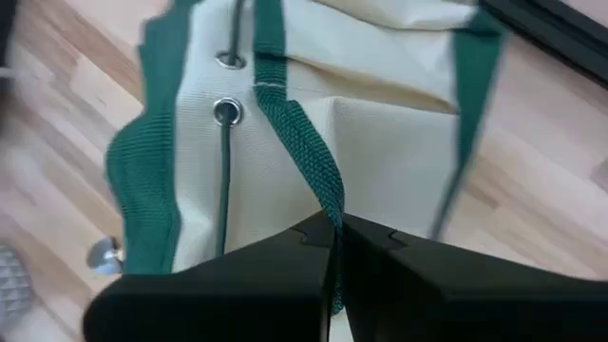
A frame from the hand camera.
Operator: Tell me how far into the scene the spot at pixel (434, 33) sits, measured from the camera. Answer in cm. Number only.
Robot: 21.6
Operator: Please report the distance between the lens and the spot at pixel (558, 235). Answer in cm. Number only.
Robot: 21.9
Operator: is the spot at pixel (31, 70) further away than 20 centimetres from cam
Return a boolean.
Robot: True
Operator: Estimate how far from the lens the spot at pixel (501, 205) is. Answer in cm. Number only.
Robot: 22.7
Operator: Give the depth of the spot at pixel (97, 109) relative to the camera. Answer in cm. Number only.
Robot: 34.8
